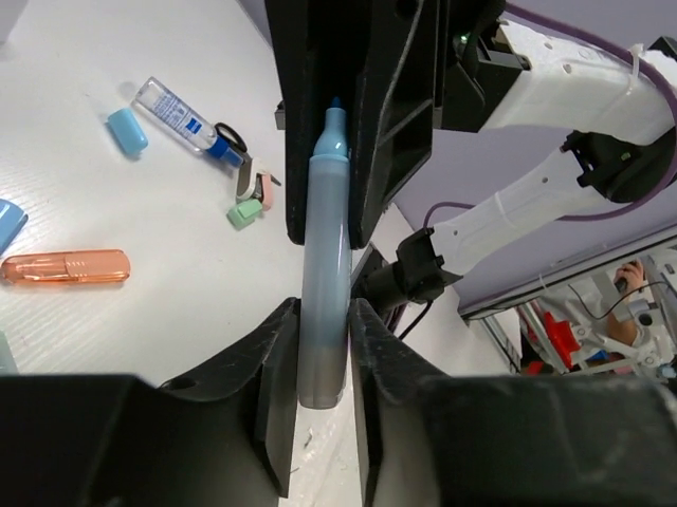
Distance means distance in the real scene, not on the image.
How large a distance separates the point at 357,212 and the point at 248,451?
0.085 meters

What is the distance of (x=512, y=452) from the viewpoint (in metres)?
0.031

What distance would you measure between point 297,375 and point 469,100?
215mm

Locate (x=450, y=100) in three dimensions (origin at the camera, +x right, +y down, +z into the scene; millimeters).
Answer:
(68, -99, 257)

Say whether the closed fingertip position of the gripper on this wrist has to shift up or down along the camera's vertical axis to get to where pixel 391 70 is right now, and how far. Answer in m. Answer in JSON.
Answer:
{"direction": "up", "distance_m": 0.077}

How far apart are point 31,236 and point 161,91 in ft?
0.693

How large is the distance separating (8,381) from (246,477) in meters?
0.045

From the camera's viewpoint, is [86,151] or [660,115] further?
[86,151]

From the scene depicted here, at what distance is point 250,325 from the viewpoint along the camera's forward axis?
0.433 metres

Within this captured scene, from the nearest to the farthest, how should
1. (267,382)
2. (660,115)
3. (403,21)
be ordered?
(267,382), (403,21), (660,115)

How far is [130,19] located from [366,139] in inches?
19.66

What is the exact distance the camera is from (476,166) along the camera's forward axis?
0.781 metres

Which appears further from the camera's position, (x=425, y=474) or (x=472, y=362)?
(x=472, y=362)

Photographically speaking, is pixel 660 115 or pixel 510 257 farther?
pixel 510 257

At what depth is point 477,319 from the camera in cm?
92.4

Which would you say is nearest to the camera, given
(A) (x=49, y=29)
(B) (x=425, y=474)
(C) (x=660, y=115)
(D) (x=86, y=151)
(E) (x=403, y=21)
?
(B) (x=425, y=474)

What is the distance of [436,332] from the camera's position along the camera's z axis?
2.552 feet

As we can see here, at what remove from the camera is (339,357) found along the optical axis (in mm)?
130

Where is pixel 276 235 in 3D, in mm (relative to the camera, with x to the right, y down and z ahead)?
(-83, -31, 532)

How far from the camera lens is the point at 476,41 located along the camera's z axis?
251 mm

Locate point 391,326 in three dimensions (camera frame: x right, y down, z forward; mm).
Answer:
(80, 108, 662)

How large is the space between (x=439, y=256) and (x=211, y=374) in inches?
18.83

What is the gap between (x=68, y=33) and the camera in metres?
0.405

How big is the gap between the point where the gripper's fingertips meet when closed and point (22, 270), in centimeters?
25.2

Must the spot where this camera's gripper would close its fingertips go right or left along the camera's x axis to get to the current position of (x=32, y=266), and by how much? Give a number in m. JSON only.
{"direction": "left", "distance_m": 0.211}

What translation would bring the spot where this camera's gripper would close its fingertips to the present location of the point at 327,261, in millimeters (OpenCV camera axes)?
(1, -16, -20)

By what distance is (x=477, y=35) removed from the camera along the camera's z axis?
25.0 centimetres
